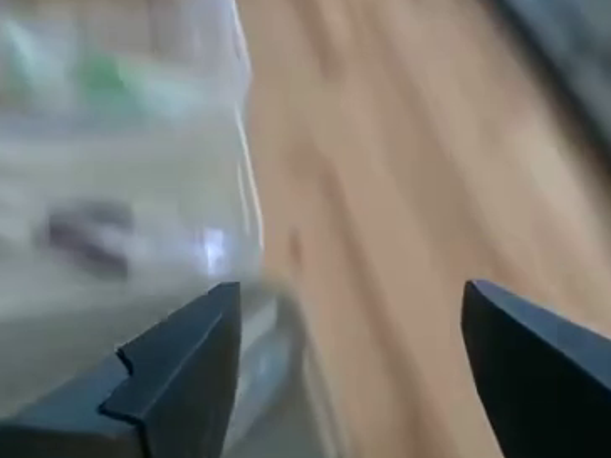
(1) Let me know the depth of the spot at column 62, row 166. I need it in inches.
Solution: 14.4 in
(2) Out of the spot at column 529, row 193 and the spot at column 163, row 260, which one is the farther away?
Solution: The spot at column 529, row 193
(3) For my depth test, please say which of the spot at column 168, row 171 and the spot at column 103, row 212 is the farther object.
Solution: The spot at column 168, row 171
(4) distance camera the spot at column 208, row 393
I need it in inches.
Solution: 3.2 in
